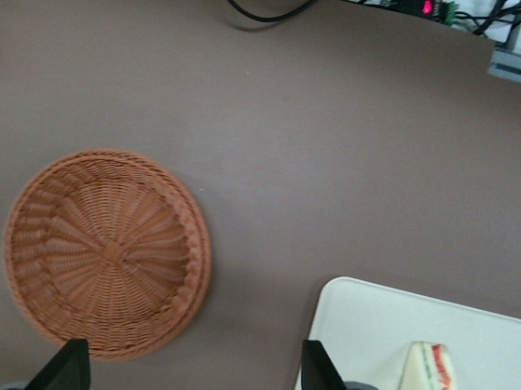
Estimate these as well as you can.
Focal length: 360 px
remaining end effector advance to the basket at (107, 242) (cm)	37.2
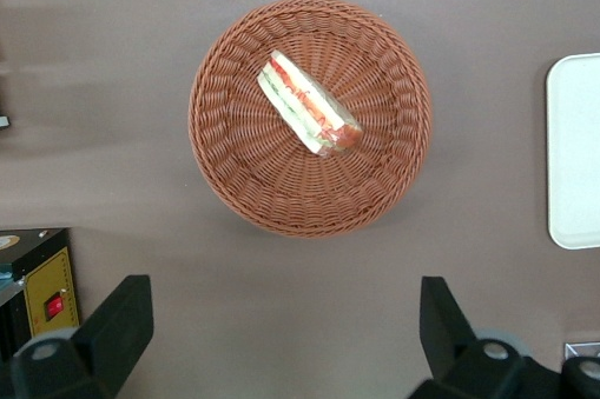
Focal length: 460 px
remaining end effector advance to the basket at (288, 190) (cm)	43.4
